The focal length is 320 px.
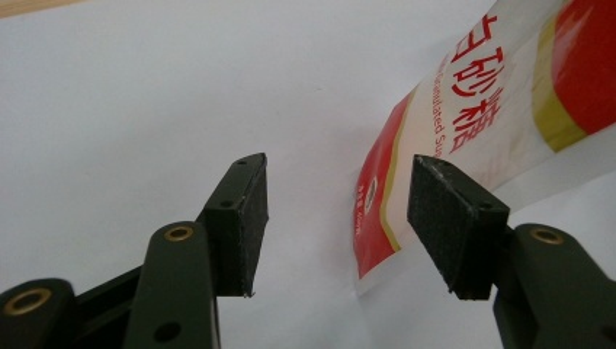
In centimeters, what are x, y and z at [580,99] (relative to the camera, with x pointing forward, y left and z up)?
(6.6, -5.7, 1.6)

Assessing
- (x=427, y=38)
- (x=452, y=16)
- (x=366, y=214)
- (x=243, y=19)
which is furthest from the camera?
(x=452, y=16)

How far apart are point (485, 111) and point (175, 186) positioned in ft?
0.548

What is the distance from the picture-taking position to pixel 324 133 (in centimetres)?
23.2

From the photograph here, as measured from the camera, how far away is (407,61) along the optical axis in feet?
0.961

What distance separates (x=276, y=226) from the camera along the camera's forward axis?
0.626 ft

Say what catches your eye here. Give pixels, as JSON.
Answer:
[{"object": "pouch", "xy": [465, 131]}]

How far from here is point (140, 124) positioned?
8.15 inches

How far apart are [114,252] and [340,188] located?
0.137 metres

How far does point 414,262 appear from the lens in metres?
0.197

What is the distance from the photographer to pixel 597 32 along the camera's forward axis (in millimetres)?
71

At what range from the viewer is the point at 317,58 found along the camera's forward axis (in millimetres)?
269

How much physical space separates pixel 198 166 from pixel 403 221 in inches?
5.21

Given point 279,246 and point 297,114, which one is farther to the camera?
point 297,114

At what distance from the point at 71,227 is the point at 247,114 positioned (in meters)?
0.125

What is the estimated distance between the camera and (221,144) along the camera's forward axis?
21.1 cm

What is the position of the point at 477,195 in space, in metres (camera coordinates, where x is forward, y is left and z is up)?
(0.075, -0.040, -0.005)

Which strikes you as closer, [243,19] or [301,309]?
[301,309]
